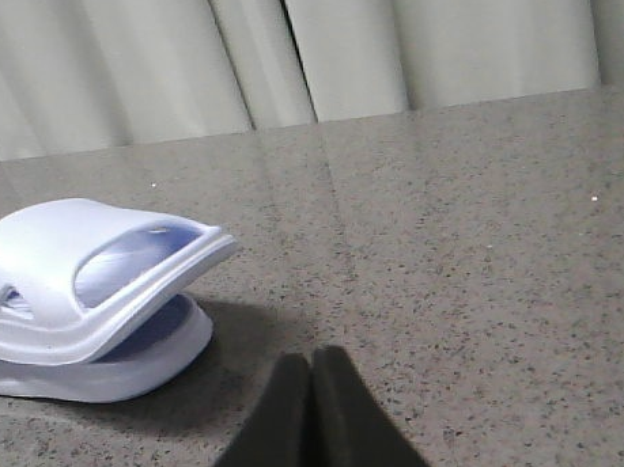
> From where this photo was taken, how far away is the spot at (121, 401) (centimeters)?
34.4 cm
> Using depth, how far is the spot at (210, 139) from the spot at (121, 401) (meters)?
0.414 m
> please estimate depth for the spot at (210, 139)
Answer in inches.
28.1 in
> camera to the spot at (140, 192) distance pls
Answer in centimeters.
62.0 cm
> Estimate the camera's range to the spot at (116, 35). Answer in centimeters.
70.9 cm
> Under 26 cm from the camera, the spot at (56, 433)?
no
